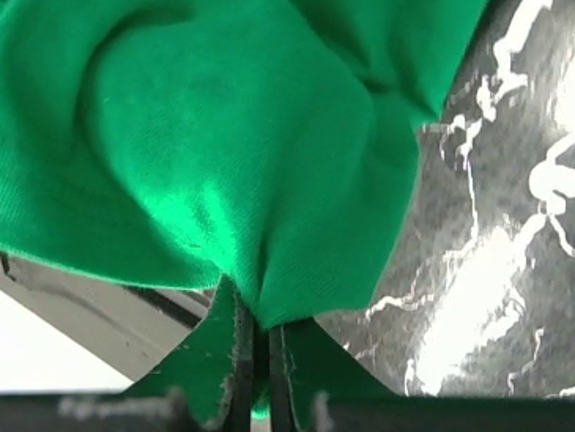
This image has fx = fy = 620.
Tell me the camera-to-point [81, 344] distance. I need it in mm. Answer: Estimated at 517 millimetres.
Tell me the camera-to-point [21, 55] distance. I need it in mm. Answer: Estimated at 132 millimetres.
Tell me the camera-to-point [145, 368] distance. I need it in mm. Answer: Estimated at 476 millimetres.
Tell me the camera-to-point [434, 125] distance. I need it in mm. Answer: Estimated at 223 millimetres.
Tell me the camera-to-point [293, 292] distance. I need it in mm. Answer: Estimated at 118 millimetres.
